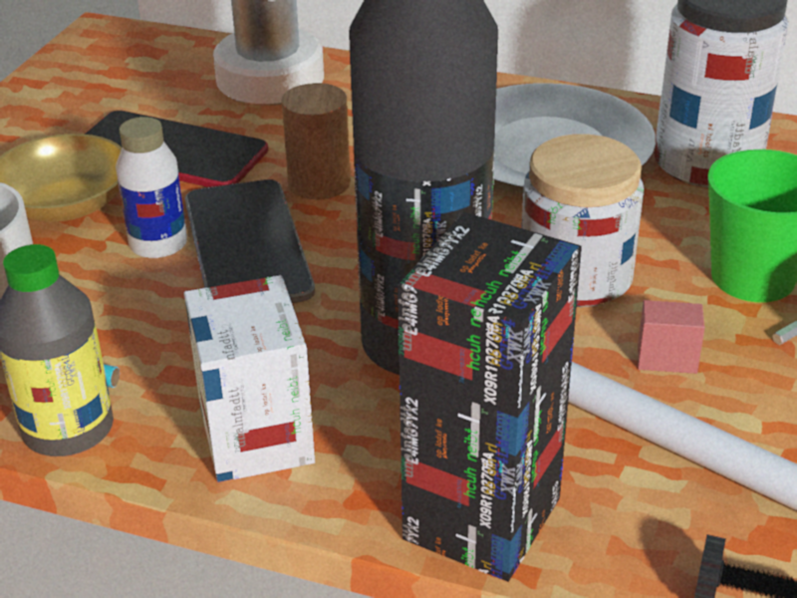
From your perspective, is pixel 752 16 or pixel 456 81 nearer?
pixel 456 81

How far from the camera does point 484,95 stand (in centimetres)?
76.3

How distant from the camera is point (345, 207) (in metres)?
1.037

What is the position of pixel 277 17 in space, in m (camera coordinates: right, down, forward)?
(-0.106, -0.246, 1.141)

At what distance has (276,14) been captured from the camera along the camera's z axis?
1.139 metres

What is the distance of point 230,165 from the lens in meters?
1.074

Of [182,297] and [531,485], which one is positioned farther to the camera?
[182,297]

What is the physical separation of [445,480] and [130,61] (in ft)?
2.247

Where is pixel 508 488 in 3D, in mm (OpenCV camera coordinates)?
(58, 100, 689)

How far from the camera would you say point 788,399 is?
0.851 meters

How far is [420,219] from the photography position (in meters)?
0.795

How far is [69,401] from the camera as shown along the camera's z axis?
794mm

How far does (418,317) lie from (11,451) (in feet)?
1.045

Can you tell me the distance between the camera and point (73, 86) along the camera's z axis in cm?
120.5

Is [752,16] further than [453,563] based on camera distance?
Yes

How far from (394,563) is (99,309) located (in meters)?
0.320

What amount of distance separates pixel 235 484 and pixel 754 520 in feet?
1.019
